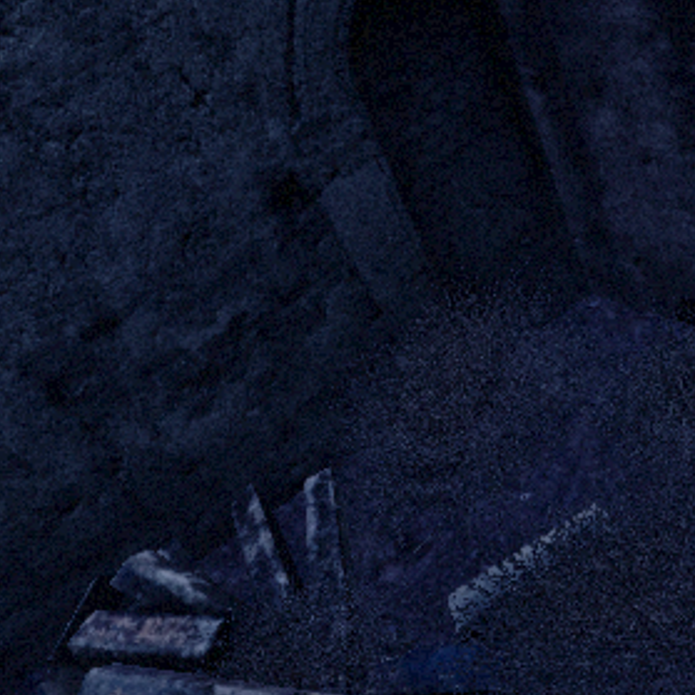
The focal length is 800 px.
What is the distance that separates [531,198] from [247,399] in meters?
1.90

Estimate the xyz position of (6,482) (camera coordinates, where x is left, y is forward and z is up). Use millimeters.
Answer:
(1524, 3911, -655)

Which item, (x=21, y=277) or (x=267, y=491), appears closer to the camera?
(x=21, y=277)

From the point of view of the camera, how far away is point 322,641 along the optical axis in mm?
2970

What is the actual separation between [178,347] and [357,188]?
1164 millimetres

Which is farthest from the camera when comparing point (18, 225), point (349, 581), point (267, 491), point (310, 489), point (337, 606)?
point (267, 491)

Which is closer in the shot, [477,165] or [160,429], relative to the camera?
[160,429]

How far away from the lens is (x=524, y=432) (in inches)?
144

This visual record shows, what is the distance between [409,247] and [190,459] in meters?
1.56

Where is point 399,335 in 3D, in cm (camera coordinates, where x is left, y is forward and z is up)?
(-31, 443, 4)

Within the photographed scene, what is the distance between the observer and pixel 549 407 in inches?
143

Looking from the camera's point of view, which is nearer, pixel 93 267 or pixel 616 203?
pixel 93 267

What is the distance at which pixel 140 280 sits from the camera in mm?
3943

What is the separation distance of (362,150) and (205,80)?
751 millimetres

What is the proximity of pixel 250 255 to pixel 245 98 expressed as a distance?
66 cm

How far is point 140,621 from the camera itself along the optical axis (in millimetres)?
3332

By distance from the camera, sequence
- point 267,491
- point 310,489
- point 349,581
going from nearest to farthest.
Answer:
1. point 349,581
2. point 310,489
3. point 267,491

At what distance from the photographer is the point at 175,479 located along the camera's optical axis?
417 cm

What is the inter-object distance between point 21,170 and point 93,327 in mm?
664

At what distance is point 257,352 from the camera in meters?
4.19

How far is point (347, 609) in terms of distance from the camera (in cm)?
300

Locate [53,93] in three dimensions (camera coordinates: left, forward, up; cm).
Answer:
(112, 370, 95)

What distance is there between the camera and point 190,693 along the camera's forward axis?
2.70 meters
